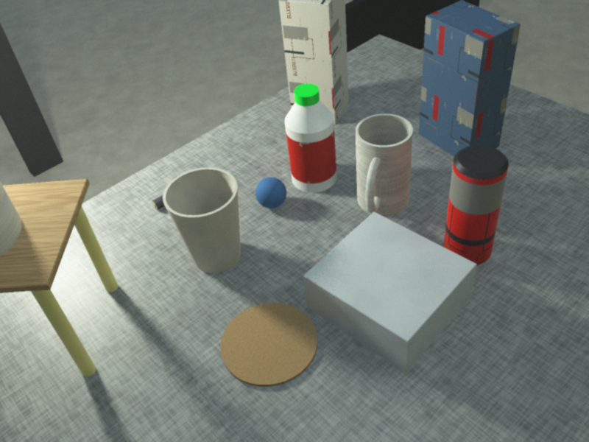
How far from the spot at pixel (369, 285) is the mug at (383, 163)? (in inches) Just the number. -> 6.3
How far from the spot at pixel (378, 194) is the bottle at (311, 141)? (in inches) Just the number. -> 4.1
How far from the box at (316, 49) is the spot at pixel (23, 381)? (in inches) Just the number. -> 21.3
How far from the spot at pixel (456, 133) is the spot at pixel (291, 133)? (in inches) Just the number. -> 8.7
